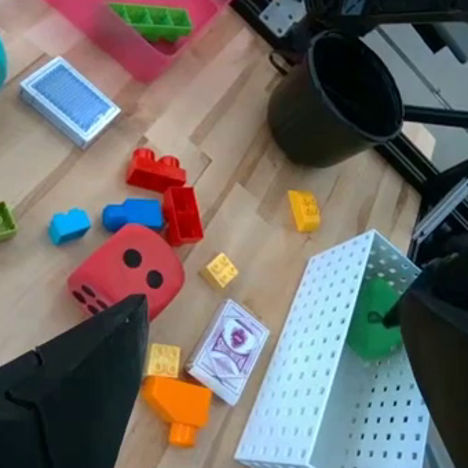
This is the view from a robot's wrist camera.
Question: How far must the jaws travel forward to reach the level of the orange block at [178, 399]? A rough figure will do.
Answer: approximately 25 cm

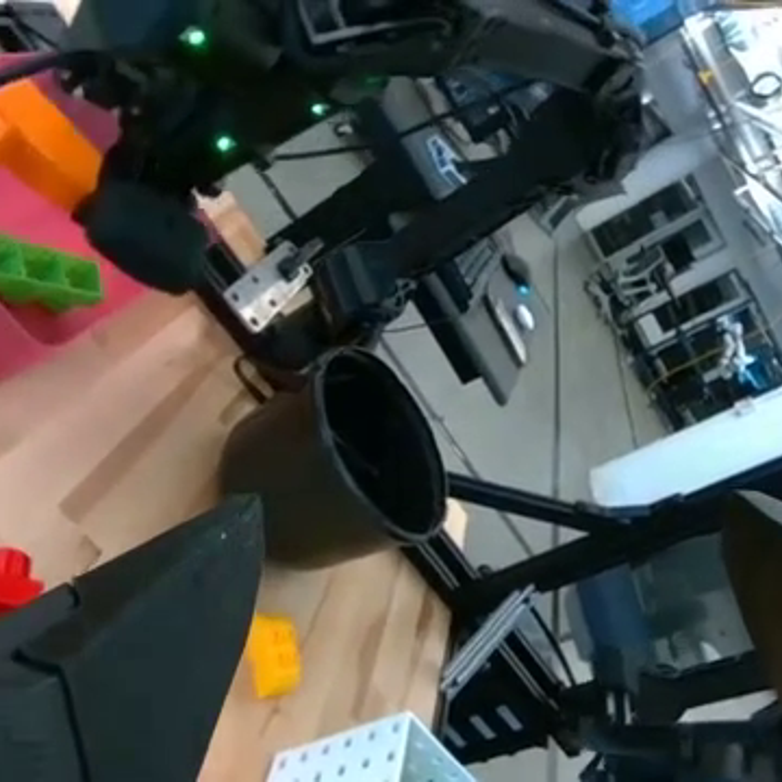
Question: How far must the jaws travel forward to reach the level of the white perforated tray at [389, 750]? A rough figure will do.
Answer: approximately 24 cm

